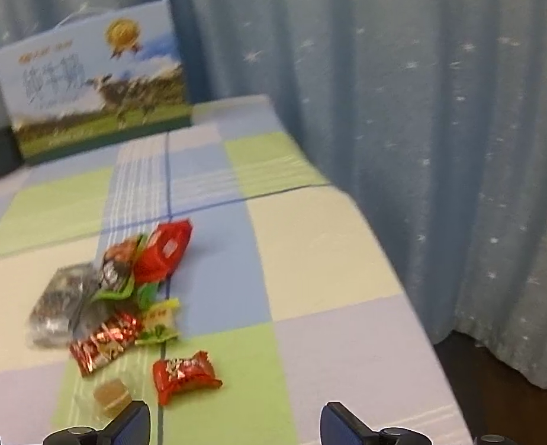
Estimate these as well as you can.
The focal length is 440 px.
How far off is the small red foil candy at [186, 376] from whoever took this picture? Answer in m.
0.248
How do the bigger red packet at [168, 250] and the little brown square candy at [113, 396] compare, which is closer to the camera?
little brown square candy
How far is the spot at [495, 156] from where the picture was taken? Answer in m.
0.895
